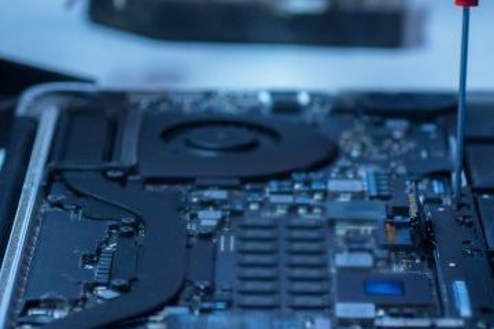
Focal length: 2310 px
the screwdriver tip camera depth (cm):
83.9
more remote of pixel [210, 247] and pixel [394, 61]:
pixel [394, 61]
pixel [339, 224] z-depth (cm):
79.6
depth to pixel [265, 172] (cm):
83.1
